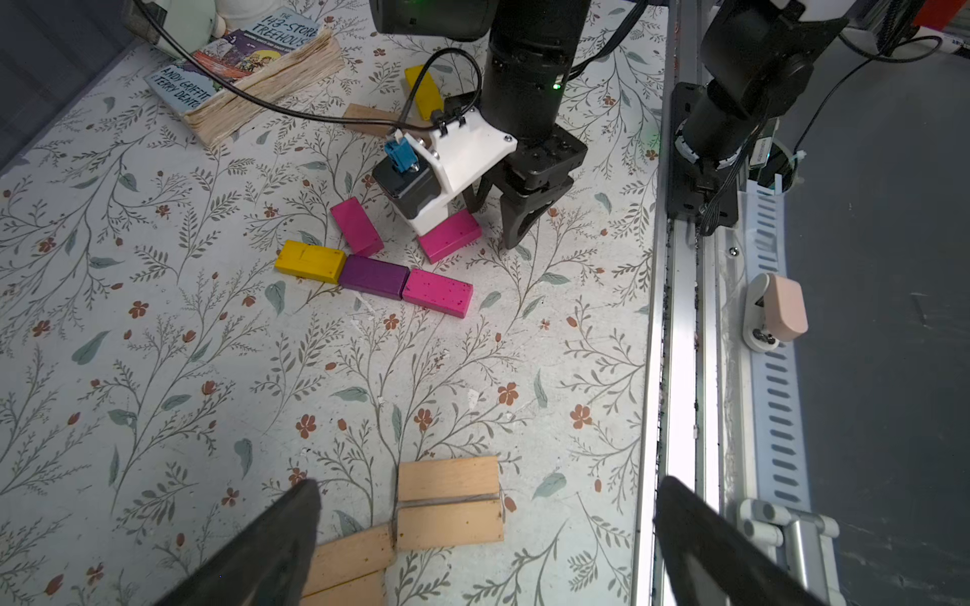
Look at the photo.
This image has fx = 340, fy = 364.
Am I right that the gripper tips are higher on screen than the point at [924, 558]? yes
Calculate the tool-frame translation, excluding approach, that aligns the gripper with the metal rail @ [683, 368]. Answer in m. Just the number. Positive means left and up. (-0.177, -0.098)
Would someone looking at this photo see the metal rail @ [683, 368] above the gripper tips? yes
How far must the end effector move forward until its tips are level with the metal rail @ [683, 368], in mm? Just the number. 182
